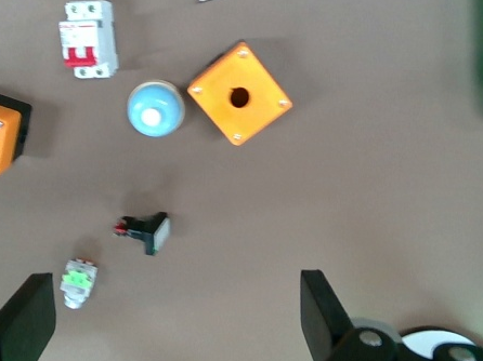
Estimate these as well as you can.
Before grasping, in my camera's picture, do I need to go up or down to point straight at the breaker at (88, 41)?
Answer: up
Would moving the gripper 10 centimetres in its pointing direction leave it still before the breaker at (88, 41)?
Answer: yes
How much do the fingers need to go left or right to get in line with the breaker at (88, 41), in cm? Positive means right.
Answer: -10.1
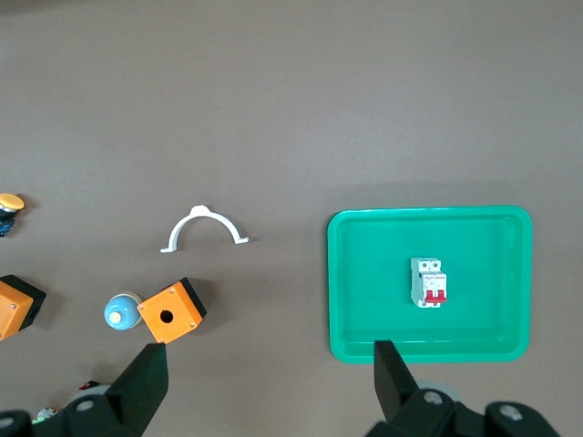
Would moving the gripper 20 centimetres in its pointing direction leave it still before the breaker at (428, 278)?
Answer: yes
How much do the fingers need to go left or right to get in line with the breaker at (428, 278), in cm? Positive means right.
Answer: 22.4
